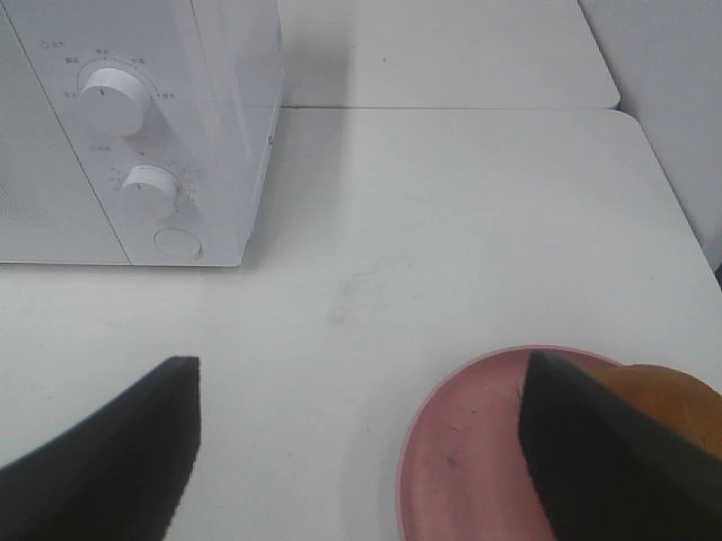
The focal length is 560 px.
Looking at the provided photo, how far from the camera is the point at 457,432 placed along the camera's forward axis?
1.263 ft

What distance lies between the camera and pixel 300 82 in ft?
2.171

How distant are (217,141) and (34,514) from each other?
344 mm

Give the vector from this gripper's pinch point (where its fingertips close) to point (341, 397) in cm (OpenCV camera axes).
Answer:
(-1.4, 7.6, 28.5)

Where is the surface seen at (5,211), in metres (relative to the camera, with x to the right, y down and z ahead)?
(-0.268, -0.028, 0.429)

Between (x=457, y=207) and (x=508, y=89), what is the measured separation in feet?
0.660

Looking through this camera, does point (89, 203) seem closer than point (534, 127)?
Yes

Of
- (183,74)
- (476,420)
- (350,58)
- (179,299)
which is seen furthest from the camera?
(350,58)

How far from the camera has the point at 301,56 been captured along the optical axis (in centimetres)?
69.7

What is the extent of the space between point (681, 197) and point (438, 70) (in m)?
0.300

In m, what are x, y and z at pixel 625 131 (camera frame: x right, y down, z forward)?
(0.280, -0.124, 0.601)

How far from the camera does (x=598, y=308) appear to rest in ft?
1.490

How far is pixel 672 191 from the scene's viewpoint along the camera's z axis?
54.3 centimetres

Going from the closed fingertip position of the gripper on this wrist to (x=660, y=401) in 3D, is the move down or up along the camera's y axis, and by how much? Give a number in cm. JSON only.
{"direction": "down", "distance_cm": 4.7}

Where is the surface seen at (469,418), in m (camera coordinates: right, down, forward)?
(0.075, 0.118, 0.391)

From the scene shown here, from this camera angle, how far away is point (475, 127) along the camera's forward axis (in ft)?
1.989

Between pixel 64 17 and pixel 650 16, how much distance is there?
1.795 feet

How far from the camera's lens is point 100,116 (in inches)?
13.28

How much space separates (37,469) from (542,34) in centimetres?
76.1

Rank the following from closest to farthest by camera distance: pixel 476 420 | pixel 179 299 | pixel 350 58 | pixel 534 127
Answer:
pixel 476 420, pixel 179 299, pixel 534 127, pixel 350 58

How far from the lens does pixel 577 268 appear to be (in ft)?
1.576

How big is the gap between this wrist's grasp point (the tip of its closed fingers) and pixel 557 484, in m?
0.041

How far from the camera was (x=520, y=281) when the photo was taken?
47.3 centimetres

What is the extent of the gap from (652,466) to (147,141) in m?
0.358

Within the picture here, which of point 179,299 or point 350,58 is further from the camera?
point 350,58

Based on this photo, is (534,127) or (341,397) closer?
(341,397)

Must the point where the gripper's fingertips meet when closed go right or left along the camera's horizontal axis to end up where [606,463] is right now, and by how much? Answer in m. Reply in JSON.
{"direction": "right", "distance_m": 0.037}
